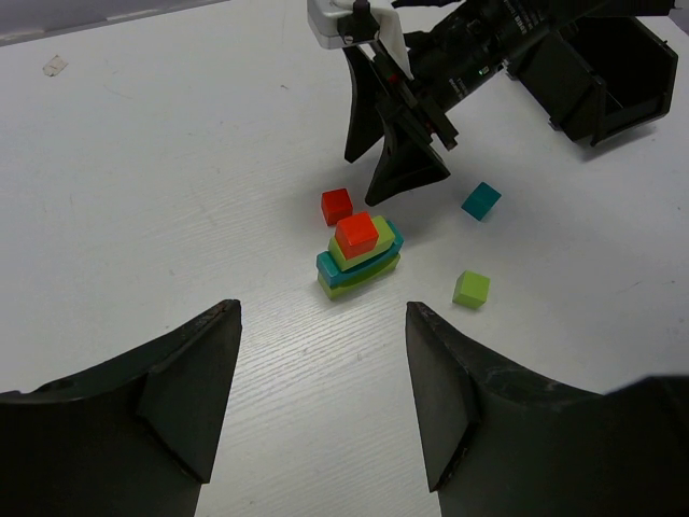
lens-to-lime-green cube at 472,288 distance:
39.1 centimetres
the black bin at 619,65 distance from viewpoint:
51.7 centimetres
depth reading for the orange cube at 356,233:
32.6 centimetres
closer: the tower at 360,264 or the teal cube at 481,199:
The tower
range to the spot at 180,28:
53.4 centimetres
